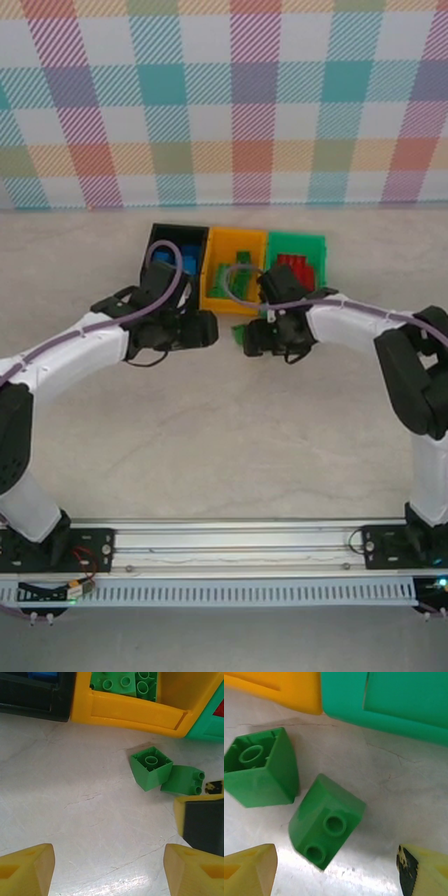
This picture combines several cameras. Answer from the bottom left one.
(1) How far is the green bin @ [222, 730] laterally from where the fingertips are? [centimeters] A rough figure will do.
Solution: 12 centimeters right, more or less.
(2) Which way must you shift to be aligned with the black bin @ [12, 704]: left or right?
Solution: Left, that's it.
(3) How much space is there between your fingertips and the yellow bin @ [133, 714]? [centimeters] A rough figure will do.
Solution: The gap is 12 centimeters.
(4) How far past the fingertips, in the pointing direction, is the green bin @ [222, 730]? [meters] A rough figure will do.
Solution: Around 0.14 meters forward.
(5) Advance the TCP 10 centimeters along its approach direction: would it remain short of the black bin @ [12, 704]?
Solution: no
